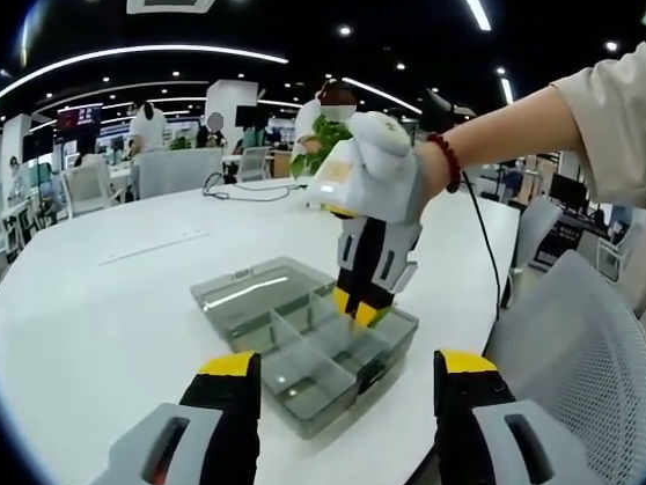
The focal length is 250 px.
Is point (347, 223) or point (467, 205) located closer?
point (347, 223)

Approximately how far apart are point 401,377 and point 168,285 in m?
0.357

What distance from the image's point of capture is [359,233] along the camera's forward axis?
22.6cm

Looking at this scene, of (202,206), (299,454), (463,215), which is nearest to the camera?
(299,454)

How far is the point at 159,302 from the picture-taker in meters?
0.290

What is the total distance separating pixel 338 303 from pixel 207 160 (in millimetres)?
1198

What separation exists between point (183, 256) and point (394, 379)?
0.420m

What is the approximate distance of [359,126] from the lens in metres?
0.140

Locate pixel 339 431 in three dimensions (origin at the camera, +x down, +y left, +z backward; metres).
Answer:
(0.158, -0.010, -0.159)

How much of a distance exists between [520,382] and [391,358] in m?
0.142

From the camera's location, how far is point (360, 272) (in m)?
0.231

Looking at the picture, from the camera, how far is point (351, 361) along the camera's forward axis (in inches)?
9.28

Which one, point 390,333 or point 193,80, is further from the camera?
point 193,80

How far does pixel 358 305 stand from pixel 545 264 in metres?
3.236

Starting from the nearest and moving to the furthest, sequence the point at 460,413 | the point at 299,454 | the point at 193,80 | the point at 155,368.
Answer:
the point at 460,413 < the point at 299,454 < the point at 155,368 < the point at 193,80

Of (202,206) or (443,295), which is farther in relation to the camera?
(202,206)

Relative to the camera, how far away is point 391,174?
5.61 inches

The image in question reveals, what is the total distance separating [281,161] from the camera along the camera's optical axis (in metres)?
4.247

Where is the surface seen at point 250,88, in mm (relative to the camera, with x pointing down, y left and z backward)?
(-3637, 1797, -4795)

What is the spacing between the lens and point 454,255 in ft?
1.674

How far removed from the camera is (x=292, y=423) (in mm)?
164

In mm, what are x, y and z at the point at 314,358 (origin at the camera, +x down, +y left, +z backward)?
(101, 9, -196)

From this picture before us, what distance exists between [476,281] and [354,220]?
1.074 ft
